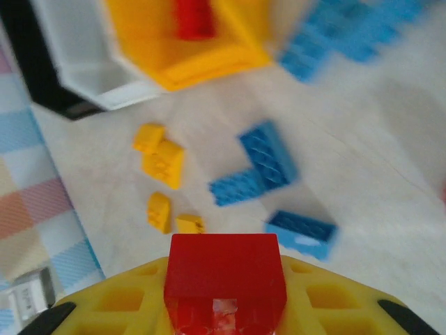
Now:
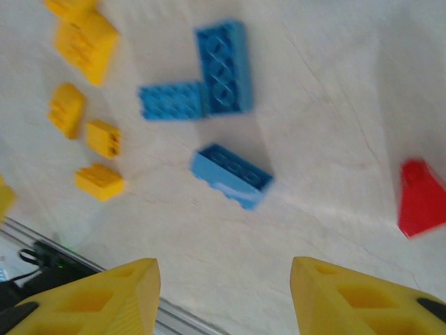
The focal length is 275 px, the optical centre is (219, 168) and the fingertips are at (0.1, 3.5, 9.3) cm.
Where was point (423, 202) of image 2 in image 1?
out of view
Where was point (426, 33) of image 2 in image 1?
[413, 88]
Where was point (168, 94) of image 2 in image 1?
[231, 184]
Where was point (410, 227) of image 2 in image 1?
out of view
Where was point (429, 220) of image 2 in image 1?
out of view
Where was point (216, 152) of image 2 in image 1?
[282, 217]
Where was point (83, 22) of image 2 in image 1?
[158, 149]
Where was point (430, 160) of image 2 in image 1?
out of view
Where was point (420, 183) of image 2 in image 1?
out of view
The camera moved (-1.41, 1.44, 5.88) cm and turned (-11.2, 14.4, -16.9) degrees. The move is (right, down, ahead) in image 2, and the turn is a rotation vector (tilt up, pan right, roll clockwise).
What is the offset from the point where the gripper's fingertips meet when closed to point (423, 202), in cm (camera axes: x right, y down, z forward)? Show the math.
In image 1: out of view, so can't triangulate
Estimated depth ≈ 15.3 cm
Right of the camera ≈ 11.5 cm
Down from the camera ≈ 1.9 cm
From the fingertips = (right, down, depth) - fingertips = (11.5, 1.9, 15.3) - (0.1, 3.5, 9.3) = (11.4, -1.6, 6.0) cm
Would the fingertips close on that exact spot? no
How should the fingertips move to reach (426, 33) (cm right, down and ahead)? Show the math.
In image 1: (413, 88)
Lens distortion: small
Without the rotation = (413, 88) rotated by (11.2, -14.4, 16.9) degrees = (351, 89)
Disparity in x = 351 - 426 = -75 px
Pixels from centre = 351 - 219 = 132 px
Depth = (focal length * move right - pixels from centre * move ahead) / disparity = (275 * (-1.41) - 132 * 5.88) / (-75) = (-387.75 - 776.16) / (-75) = -1163.91 / (-75) = 15.5 cm
Right of the camera ≈ 11.8 cm
Down from the camera ≈ -7.7 cm
From the fingertips = (right, down, depth) - fingertips = (11.8, -7.7, 15.5) - (0.1, 3.5, 9.3) = (11.7, -11.2, 6.2) cm
Would the fingertips close on that exact spot? no
